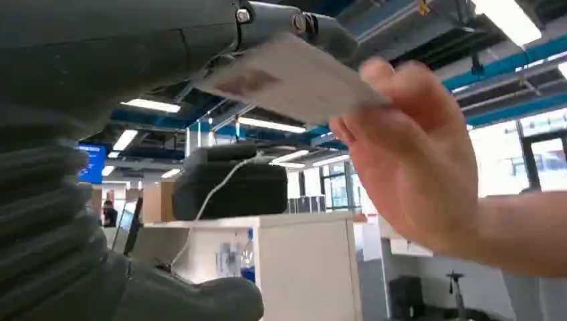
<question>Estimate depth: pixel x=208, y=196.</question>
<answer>Around 57.3 cm.</answer>
